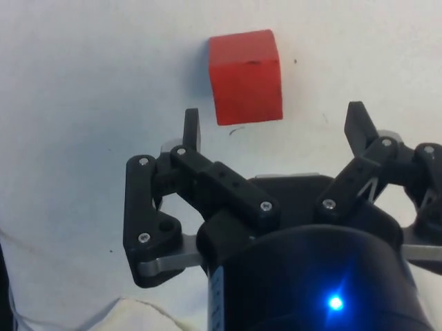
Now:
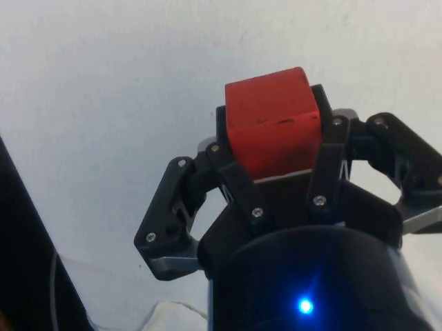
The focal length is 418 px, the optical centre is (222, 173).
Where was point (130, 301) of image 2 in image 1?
[81, 293]
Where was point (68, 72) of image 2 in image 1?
out of view
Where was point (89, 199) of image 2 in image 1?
[70, 148]
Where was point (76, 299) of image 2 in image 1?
[4, 280]
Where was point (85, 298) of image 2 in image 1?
[19, 282]
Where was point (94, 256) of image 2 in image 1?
[51, 229]
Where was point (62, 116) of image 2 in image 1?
[69, 11]
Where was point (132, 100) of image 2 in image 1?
[191, 11]
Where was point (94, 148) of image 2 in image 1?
[104, 74]
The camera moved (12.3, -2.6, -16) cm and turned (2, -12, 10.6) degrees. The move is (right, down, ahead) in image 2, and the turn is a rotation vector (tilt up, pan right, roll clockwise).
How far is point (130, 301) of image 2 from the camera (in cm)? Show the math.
Match in image 1: (81, 293)
Lens distortion: small
With the camera's turn undone = (81, 293) rotated by (-2, 12, -10.6) degrees = (196, 319)
Shift in x = 196 - 130 = 66 px
Pixels from centre = 196 - 222 = -26 px
Depth = (focal length * move right - pixels from centre * move ahead) / shift = (418 * 12.3 - (-26) * (-16)) / 66 = (5141.4 - 416) / 66 = 4725.4 / 66 = 71.6 cm
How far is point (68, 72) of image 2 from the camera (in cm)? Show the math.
Match in image 1: out of view, so can't triangulate
Depth by eye ~ 46.2 cm
